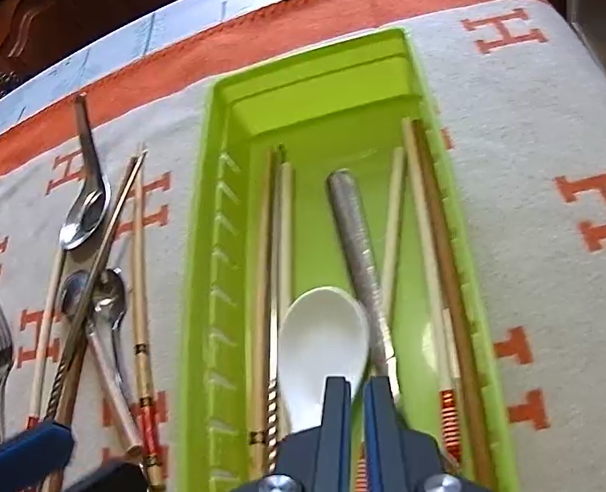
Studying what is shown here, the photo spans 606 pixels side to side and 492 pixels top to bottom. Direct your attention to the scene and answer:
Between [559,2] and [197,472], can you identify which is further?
[559,2]

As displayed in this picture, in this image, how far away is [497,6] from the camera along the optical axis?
11.80 inches

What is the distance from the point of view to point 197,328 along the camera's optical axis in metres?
0.199

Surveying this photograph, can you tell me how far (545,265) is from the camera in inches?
7.89

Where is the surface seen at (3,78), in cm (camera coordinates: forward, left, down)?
(72.9, 54.6, -30.3)

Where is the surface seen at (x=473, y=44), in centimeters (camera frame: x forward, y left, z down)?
(28.7, -10.8, -13.3)

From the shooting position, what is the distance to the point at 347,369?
19.9 cm

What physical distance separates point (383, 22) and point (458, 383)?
0.261 metres

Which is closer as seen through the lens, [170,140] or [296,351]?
[296,351]

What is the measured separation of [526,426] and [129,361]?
0.671ft

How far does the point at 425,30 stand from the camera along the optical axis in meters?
0.308

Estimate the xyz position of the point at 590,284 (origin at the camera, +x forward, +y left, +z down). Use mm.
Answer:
(188, -125, 16)

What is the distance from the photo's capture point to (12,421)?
10.59 inches

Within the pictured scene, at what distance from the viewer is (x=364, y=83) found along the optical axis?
0.274 metres

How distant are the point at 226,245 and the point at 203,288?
0.111 ft

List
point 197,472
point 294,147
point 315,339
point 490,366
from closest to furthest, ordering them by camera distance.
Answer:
point 490,366 → point 197,472 → point 315,339 → point 294,147

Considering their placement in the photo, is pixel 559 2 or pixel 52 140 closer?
pixel 52 140

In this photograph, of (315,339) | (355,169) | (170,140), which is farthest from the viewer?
(170,140)

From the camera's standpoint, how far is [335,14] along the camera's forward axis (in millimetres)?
353

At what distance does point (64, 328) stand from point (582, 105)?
342 millimetres

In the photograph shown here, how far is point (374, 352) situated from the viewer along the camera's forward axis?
0.663 ft

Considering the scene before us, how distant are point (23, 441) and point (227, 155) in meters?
0.179

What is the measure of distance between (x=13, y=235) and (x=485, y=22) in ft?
1.316
